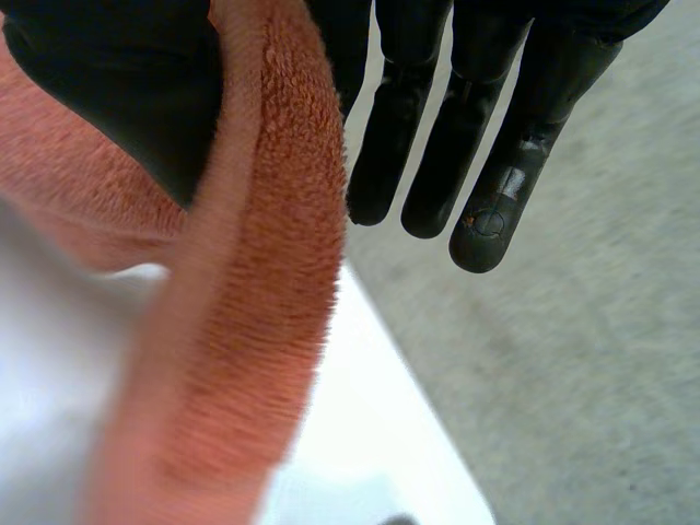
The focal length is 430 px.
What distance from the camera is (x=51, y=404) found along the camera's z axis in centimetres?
31.3

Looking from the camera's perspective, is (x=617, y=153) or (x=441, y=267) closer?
(x=617, y=153)

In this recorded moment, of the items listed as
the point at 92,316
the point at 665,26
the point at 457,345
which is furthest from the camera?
the point at 457,345

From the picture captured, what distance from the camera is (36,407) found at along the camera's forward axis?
30.6cm

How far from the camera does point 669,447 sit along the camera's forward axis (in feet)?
1.857

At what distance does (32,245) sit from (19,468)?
17.9cm

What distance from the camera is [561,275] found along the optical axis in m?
0.613

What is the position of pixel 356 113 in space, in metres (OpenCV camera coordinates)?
(0.017, -0.252, 0.745)

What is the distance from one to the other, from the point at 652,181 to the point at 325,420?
513 millimetres

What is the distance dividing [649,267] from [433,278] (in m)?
0.295

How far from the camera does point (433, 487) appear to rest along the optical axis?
1.987ft

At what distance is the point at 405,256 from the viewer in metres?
0.728

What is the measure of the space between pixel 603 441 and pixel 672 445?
0.079 meters

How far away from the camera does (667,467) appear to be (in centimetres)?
57.0

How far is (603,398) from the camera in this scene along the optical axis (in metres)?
0.600

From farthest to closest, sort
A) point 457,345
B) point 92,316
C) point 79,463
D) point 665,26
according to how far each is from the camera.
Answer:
point 457,345
point 665,26
point 92,316
point 79,463

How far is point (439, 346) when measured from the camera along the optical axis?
714 millimetres

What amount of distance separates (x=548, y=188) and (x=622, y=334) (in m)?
0.223

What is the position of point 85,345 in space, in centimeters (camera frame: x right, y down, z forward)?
(-21.6, 7.1, 35.4)

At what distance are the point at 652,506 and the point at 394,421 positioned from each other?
14.36 inches

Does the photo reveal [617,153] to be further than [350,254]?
No

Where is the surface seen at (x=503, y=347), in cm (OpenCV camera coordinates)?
(24.2, 13.6, 66.2)
